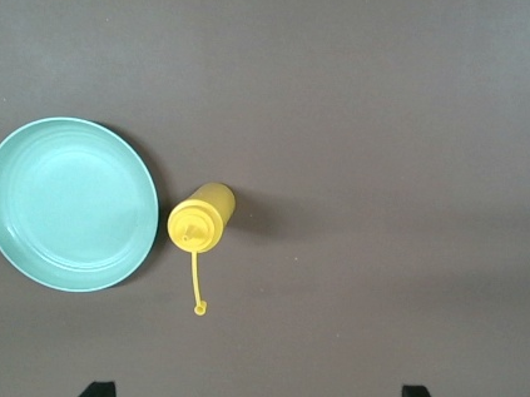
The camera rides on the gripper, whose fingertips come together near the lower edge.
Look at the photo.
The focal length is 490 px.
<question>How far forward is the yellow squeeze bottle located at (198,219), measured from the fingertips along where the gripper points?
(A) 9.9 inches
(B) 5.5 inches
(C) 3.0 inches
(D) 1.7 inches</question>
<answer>(A)</answer>
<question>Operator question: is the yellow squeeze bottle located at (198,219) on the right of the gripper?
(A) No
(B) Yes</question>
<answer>(A)</answer>
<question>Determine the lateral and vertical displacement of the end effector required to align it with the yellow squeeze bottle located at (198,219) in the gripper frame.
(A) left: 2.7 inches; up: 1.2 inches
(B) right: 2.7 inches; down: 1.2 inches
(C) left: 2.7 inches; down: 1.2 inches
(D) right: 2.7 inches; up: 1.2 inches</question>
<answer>(A)</answer>
